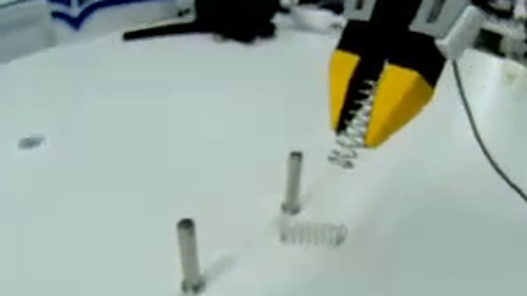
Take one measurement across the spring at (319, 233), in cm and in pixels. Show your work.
Real span ≈ 5.4 cm
Endpoints: (280, 231), (345, 235)
Span in the image = sqrt((345 - 280)^2 + (235 - 231)^2) = 65 px
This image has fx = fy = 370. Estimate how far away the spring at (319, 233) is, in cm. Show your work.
Distance from the camera = focal length * real span / span in the image = 370 * 5.4 / 65 = 30.7 cm
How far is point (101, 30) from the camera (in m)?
1.95
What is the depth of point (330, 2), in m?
1.15
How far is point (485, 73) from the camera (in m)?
1.01
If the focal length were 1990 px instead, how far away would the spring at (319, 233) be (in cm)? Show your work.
Distance from the camera = focal length * real span / span in the image = 1990 * 5.4 / 65 = 165.3 cm
